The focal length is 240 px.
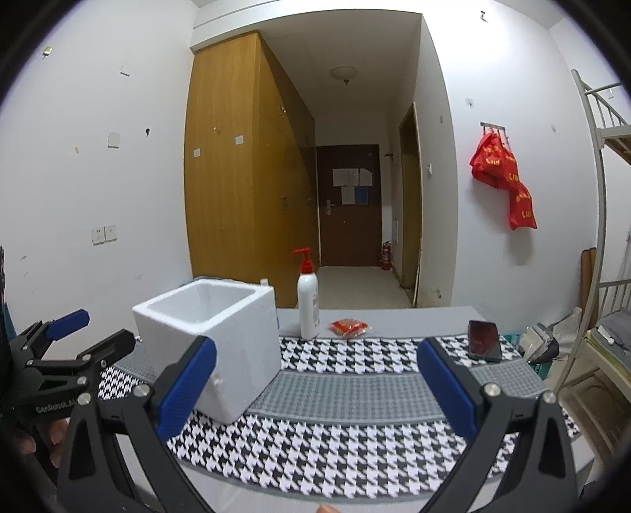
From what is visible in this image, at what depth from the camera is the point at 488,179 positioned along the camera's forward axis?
1066 mm

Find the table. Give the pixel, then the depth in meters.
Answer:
(414, 320), 0.574 meters

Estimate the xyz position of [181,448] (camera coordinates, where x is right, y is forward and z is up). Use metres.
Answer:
(-0.183, 0.221, -0.245)

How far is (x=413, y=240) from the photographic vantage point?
2.735 meters

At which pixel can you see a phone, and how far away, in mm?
[484, 339], 418 mm

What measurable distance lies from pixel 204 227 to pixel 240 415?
1576mm

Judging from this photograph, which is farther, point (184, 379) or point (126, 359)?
point (126, 359)

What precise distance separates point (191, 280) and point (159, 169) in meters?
0.881

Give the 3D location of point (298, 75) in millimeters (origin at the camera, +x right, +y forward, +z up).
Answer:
(-195, 2072, 2158)

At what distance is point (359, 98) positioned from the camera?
2.760m

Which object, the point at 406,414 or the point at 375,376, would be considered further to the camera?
the point at 375,376

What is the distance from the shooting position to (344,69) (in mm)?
1902

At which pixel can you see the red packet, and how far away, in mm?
(350, 328), 521 mm

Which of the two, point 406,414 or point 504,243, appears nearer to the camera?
point 406,414

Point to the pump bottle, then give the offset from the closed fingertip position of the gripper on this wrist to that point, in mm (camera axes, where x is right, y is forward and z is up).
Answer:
(308,305), offset (-15, 374, -40)

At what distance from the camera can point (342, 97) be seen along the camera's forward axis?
2744 millimetres

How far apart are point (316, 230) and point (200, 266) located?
2.408 meters

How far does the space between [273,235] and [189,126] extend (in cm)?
114.5

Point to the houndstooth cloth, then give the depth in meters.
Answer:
(315,446), 0.251 meters

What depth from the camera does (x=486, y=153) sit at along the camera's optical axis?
3.304 ft

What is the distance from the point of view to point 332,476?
7.99 inches

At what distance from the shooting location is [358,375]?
394mm
